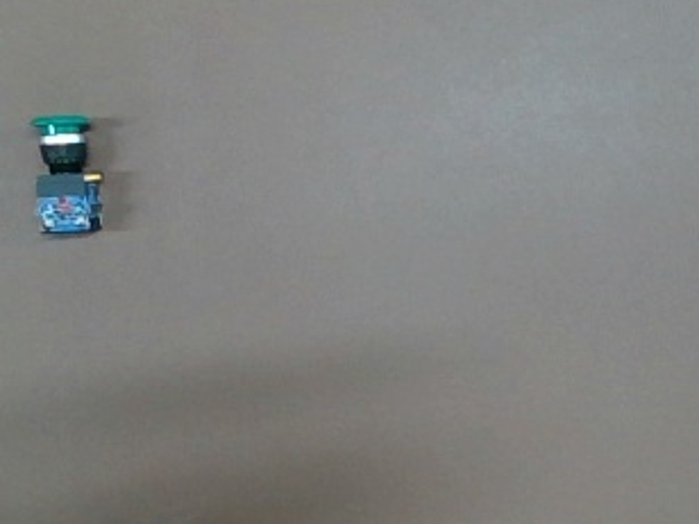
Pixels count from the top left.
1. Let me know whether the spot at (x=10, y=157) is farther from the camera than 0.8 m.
no
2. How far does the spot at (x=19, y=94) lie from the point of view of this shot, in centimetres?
About 62.4 cm from the camera.
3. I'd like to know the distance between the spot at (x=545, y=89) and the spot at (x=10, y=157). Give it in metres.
Just about 0.373 m.
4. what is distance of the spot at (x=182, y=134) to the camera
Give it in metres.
0.618 m or so.
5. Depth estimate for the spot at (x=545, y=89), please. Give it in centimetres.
Roughly 60.0 cm from the viewpoint.
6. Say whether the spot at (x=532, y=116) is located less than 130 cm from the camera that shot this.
yes
